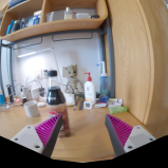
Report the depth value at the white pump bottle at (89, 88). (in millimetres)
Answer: approximately 559 millimetres
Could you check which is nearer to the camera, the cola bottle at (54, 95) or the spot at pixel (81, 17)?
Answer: the cola bottle at (54, 95)
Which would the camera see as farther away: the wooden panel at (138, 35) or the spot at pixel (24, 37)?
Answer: the spot at pixel (24, 37)
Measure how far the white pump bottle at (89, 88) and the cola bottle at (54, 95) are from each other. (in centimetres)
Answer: approximately 31.9 centimetres
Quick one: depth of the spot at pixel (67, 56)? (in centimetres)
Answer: approximately 74.7 centimetres
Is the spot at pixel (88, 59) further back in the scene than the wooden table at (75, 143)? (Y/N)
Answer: Y
